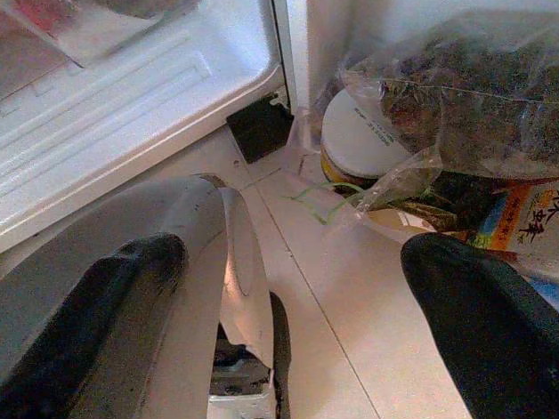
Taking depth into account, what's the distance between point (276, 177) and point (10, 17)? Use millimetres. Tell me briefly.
Straight-line distance, point (276, 177) to point (10, 17): 335 millimetres.
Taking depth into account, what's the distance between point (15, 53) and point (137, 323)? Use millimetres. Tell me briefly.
Straight-line distance, point (15, 53) to point (137, 323): 432 millimetres.
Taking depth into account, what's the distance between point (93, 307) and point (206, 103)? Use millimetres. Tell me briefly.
Straight-line distance, point (93, 307) to point (206, 103): 400 millimetres.
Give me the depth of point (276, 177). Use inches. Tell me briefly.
The depth of point (276, 177) is 20 inches.
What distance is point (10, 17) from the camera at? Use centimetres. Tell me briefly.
The estimated depth of point (10, 17) from the camera is 33 centimetres.
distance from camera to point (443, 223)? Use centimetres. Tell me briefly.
The range from the camera to point (443, 223) is 27 centimetres.
